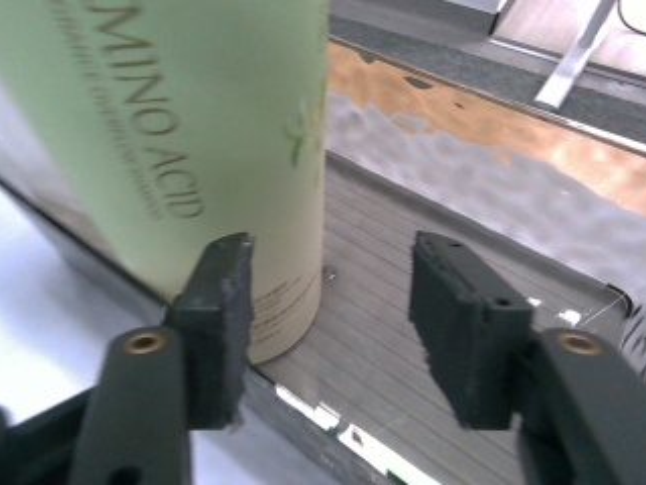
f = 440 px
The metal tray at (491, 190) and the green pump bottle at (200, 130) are 7.0 inches apart.
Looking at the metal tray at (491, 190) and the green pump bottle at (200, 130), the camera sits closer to the green pump bottle.
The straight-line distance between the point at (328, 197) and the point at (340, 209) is 0.4 inches.
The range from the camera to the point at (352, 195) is 10.0 inches.
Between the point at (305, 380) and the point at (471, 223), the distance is 4.9 inches.
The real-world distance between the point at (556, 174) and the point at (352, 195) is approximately 4.0 inches.
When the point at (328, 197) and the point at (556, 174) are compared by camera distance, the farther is the point at (328, 197).
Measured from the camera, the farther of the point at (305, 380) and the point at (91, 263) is the point at (305, 380).
